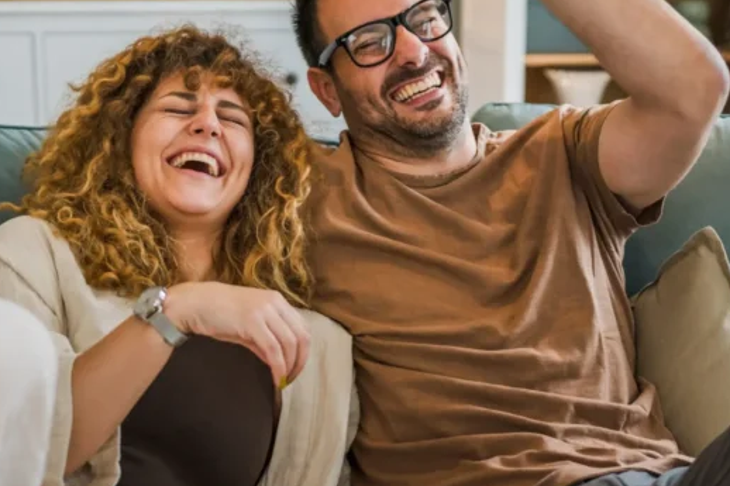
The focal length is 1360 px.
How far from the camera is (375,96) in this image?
5.76 ft

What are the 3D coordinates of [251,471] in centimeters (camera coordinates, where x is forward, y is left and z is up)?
(152, 13, -26)

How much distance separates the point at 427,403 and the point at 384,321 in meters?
0.13

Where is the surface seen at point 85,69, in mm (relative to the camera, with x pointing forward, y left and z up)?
(3751, 766, 474)

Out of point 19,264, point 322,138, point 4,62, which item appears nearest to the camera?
point 19,264

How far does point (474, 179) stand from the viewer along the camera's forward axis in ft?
5.63

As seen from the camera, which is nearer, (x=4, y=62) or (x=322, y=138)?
(x=322, y=138)

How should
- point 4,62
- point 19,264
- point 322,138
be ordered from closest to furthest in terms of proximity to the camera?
point 19,264
point 322,138
point 4,62

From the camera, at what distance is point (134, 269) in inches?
59.5

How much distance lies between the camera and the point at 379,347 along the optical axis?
1.61m

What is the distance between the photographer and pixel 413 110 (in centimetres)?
173

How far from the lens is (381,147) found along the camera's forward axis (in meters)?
1.78

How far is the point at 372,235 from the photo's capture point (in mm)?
1661

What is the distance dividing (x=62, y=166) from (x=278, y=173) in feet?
0.84

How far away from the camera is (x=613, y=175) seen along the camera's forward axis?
5.39ft

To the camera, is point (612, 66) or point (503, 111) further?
point (503, 111)

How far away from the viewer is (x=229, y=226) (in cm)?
166

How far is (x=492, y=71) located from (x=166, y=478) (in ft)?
9.07

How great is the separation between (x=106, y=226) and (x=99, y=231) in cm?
1

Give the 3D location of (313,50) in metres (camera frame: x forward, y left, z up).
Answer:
(1.85, 0.07, 0.26)

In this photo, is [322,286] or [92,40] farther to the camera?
[92,40]

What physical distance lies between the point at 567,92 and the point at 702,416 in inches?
101

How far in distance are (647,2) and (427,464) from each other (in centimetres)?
58
